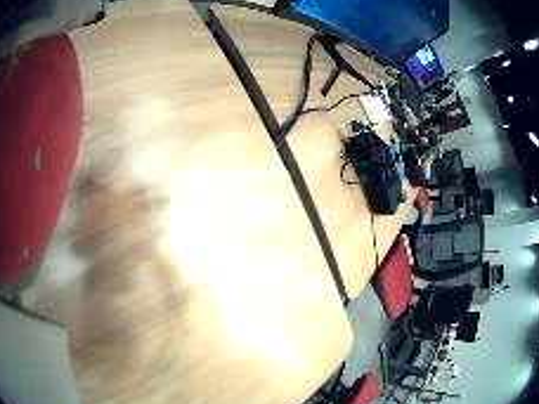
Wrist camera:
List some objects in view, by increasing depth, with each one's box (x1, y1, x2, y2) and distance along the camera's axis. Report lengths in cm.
black cable: [279, 33, 319, 142], 33.3 cm
black electronic device: [343, 120, 407, 215], 33.4 cm
red chair: [371, 236, 414, 319], 81.4 cm
red chair: [414, 187, 433, 215], 132.1 cm

